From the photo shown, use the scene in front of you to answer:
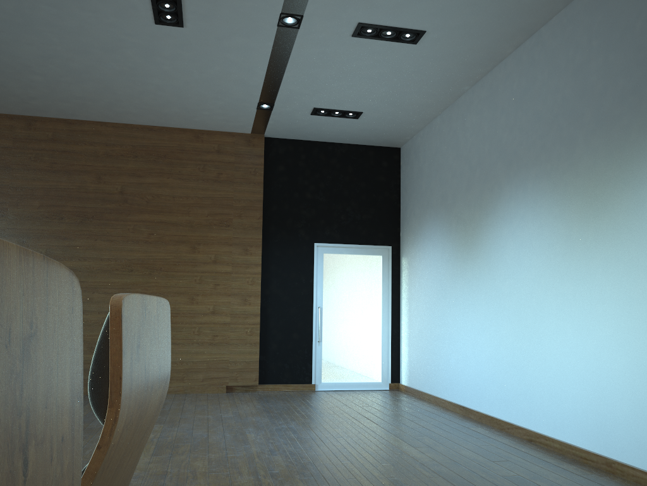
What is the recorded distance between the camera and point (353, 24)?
5.06 metres

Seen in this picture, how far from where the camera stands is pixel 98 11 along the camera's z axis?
4898mm

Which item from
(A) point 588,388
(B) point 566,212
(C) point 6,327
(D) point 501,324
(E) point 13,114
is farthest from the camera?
(E) point 13,114

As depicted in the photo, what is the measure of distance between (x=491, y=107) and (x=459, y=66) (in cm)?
55

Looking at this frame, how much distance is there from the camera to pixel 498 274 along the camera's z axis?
5.68 metres

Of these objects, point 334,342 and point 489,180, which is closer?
point 489,180

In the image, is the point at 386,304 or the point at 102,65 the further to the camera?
the point at 386,304

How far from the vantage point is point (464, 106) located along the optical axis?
21.6ft

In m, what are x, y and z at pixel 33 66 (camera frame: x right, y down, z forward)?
(-3.13, -2.18, 6.03)

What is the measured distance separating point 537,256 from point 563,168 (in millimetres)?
811

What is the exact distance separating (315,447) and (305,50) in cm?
376

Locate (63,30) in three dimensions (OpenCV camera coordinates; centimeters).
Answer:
(-243, -223, 524)

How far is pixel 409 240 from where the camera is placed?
8205mm

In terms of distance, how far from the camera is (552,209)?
482 cm

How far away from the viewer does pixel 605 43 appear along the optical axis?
167 inches

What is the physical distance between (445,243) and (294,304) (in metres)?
2.44

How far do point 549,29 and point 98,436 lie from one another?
5358mm

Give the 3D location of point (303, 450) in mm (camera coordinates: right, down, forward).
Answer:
(-162, 1472, 4550)

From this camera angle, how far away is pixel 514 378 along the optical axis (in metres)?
5.32

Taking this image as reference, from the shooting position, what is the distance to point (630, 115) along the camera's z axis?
396cm

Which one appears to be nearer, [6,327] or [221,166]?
[6,327]

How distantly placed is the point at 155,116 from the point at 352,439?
5.03m

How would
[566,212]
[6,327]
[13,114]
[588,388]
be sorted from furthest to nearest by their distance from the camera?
[13,114] → [566,212] → [588,388] → [6,327]
